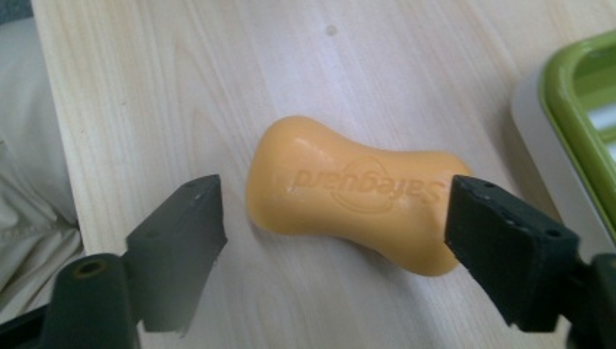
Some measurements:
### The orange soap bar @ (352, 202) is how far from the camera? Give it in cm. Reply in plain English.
12 centimeters.

